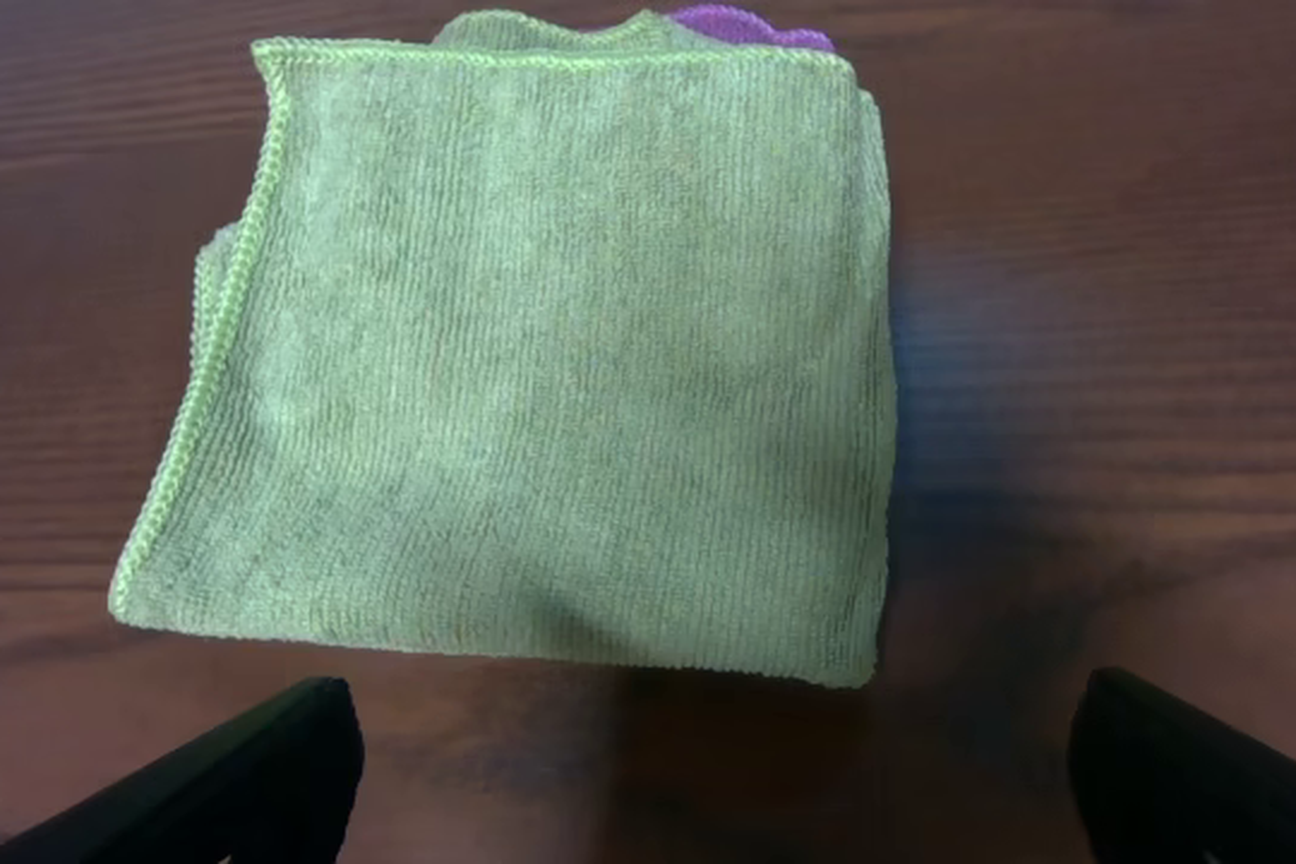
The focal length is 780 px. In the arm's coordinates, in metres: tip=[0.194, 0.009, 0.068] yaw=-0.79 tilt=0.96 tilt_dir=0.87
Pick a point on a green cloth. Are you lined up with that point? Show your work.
Green cloth: at (536, 430)
Going straight down, the gripper lands at: (740, 773)
Gap right in the image ~ -0.037 m
Gap up in the image ~ 0.059 m
Image right, in the arm's axes = (cos(yaw), sin(yaw)) = (cos(-0.79), sin(-0.79)) = (0.704, -0.710)
Image up, in the arm's axes = (-sin(yaw), cos(yaw)) = (0.710, 0.704)
Move = gap right * image right + gap up * image up = -0.037 * (0.704, -0.710) + 0.059 * (0.710, 0.704) = (0.016, 0.068) m
Goal = tip + move = (0.194, 0.009) + (0.016, 0.068) = (0.210, 0.077) m
Distance to move = sqrt(0.016**2 + 0.068**2) = 0.070 m
Lined up (within 0.02 m)? 0.070 >= 0.02, so no
